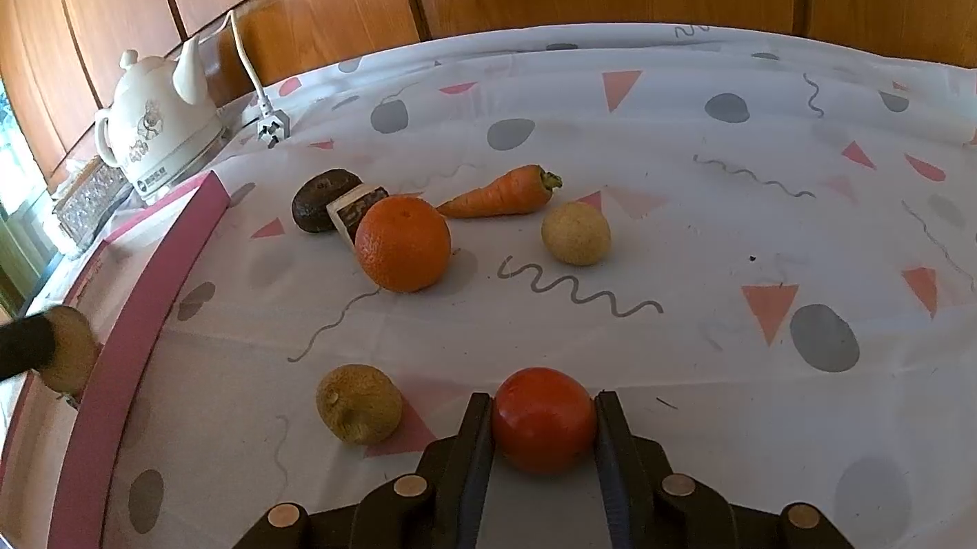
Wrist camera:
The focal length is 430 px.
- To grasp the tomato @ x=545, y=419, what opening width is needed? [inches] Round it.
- Around 1 in, I'd say.
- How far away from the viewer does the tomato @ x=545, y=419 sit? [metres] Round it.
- The tomato @ x=545, y=419 sits about 0.10 m away.
